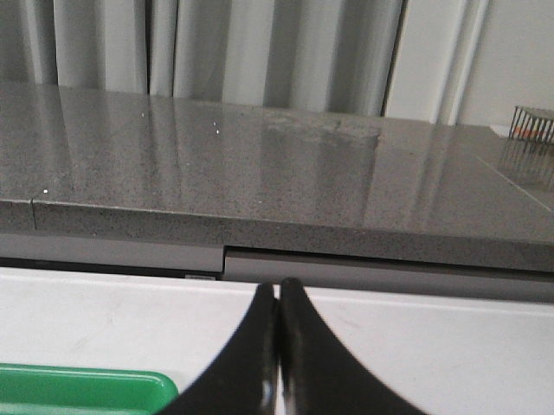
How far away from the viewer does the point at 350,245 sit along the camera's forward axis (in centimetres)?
53.1

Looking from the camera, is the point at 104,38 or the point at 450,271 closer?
the point at 450,271

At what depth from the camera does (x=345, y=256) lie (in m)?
0.570

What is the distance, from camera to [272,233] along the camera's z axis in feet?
1.718

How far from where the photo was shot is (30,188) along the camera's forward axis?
532 millimetres

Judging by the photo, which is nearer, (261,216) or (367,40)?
(261,216)

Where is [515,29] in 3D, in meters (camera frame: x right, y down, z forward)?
(0.561, -0.390, 0.999)

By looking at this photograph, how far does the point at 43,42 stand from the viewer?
3.342ft

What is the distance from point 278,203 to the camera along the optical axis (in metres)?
0.565

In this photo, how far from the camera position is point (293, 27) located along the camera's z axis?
3.425 feet

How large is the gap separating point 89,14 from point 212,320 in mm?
856

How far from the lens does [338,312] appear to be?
0.525 m

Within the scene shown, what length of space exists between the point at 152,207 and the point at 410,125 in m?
0.738

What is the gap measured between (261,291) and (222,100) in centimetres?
104.3

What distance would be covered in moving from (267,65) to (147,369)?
2.630 feet

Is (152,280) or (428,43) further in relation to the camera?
(428,43)

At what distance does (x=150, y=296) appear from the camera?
20.34 inches

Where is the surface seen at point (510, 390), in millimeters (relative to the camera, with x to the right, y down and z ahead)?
(243, 198, 441)

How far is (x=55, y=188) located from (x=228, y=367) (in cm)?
54.0

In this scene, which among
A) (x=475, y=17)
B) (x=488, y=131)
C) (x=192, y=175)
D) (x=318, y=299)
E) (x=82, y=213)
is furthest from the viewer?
(x=488, y=131)

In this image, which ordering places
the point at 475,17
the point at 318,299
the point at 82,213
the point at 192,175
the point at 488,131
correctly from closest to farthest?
1. the point at 82,213
2. the point at 318,299
3. the point at 192,175
4. the point at 475,17
5. the point at 488,131

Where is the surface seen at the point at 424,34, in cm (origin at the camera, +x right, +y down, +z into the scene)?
(35.3, -38.4, 100.9)

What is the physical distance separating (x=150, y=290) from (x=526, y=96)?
1.019 metres
